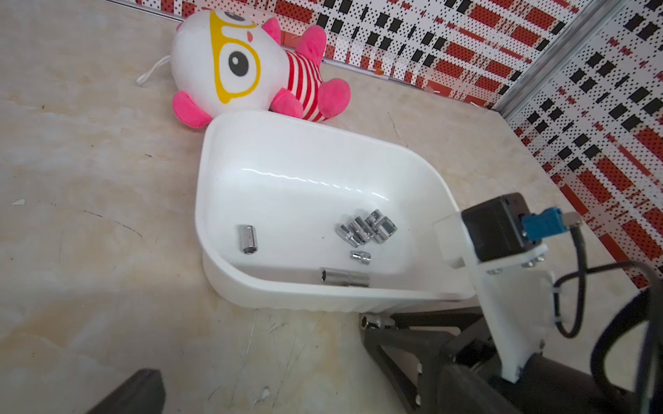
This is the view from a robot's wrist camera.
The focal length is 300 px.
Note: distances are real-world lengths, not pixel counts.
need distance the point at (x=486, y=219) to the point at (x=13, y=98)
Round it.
39 cm.
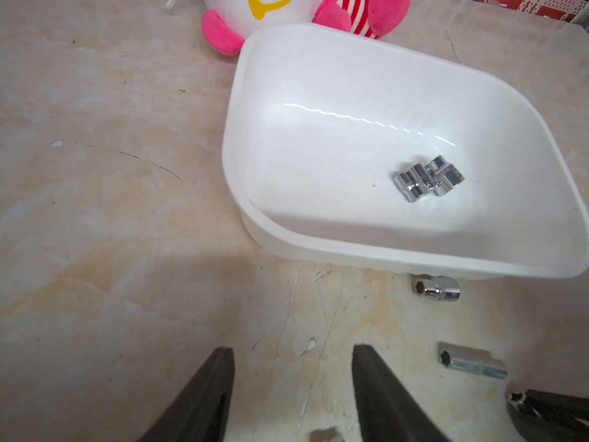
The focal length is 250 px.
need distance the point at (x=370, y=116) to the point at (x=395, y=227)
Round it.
11 cm.
